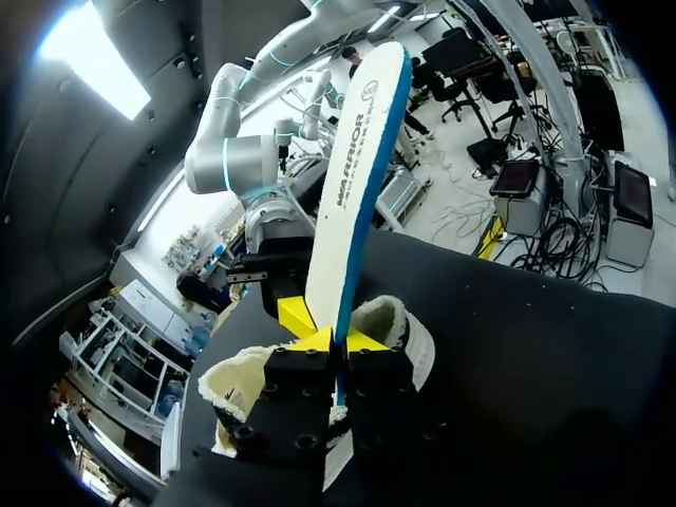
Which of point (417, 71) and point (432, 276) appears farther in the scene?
point (417, 71)

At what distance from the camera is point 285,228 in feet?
0.878

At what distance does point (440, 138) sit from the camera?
2.409 metres

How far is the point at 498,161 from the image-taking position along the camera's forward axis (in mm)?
1358

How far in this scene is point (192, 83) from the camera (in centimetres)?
247.5

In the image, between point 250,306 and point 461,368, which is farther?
point 250,306

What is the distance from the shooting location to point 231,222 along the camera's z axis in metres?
4.249

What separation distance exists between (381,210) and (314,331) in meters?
1.511

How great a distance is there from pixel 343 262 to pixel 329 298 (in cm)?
2.5

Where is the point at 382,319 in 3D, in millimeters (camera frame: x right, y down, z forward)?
(33, 54, 163)

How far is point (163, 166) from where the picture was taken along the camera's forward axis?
10.804 feet

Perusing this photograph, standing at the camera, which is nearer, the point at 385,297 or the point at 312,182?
the point at 385,297

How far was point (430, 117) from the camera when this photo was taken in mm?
3260

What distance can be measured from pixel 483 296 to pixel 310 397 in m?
0.157

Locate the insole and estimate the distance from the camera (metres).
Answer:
(354, 181), 0.096 metres

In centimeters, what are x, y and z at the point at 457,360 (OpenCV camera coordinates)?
(8.7, 8.3, 13.4)

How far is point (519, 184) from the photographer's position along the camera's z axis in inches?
25.90

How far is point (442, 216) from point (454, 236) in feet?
0.887
